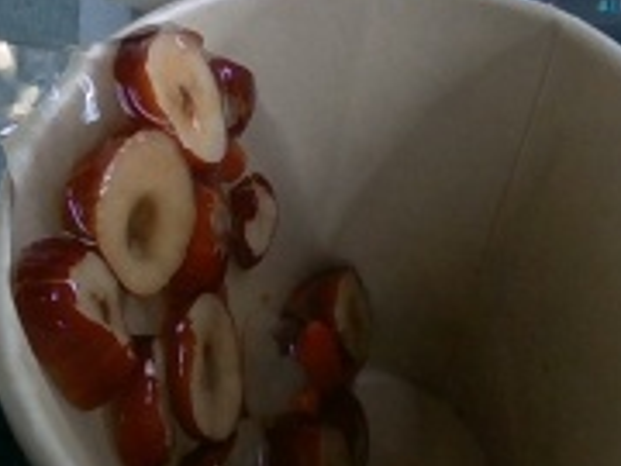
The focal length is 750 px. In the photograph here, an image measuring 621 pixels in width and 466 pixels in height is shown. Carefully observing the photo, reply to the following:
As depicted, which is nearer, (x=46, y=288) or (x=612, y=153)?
(x=46, y=288)

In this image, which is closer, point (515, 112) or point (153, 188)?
point (153, 188)

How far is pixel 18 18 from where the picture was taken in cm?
138.3

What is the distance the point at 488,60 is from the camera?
0.352 ft

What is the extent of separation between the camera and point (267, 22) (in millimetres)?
101

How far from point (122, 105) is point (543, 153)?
0.198 ft

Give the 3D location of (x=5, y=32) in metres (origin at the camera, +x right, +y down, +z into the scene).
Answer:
(-0.566, -0.371, 1.345)

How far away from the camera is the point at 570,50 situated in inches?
3.84

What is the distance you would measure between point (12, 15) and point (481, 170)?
1.430 metres

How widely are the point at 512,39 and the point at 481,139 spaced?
0.061 ft

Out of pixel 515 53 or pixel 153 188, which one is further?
pixel 515 53

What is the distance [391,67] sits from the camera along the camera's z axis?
0.112m

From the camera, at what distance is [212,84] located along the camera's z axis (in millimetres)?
93

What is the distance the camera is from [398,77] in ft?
0.371

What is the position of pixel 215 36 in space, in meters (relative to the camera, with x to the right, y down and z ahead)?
(-0.013, -0.026, 0.098)

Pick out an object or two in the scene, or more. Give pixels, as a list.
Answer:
- cup (543, 295)

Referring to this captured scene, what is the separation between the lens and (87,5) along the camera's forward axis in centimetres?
157.8
